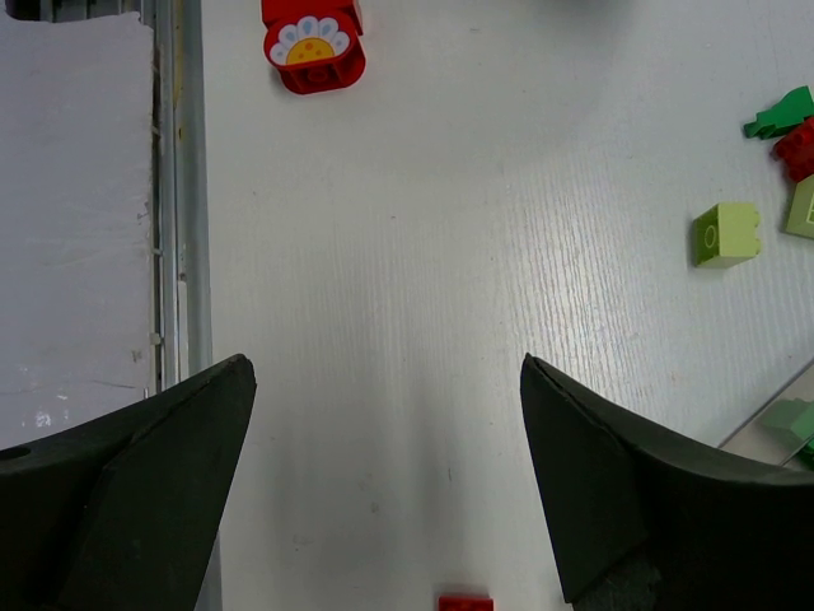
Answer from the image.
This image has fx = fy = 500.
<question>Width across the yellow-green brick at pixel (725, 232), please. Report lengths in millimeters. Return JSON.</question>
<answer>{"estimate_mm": 35}</answer>
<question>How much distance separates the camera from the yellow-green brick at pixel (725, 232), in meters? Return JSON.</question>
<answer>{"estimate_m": 0.279}</answer>
